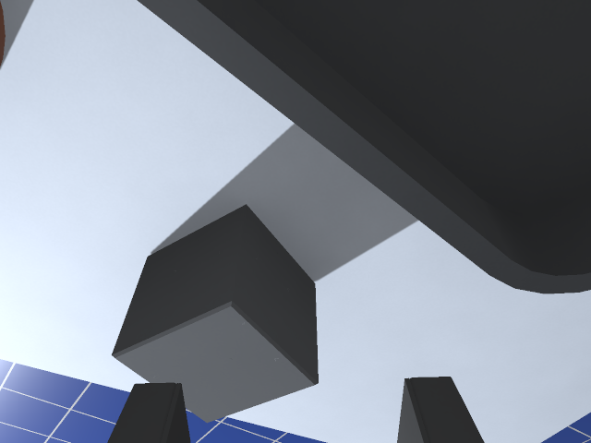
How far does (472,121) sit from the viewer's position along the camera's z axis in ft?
0.43

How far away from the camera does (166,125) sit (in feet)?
0.45

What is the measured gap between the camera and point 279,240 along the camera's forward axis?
0.531 feet

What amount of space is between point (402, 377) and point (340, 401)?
0.104 ft

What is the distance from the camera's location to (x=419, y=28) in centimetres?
11.6

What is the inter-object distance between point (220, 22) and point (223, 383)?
99mm

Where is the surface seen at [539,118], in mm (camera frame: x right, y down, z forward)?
(66, -28, 130)

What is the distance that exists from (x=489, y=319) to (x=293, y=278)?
0.08 meters

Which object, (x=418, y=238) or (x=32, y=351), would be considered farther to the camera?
(x=32, y=351)

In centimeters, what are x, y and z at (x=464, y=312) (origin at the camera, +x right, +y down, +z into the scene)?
(6.4, 3.4, 18.3)

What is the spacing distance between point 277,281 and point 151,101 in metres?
0.06

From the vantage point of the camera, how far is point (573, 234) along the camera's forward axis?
0.14 meters

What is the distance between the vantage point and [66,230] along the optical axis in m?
0.16

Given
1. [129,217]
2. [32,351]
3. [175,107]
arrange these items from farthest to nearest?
[32,351]
[129,217]
[175,107]

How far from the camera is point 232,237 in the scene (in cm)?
14.2

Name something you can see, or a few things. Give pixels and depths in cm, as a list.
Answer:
- block (223, 318): 12.3 cm

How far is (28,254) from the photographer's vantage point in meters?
0.17

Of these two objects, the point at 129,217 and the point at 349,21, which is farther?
the point at 129,217
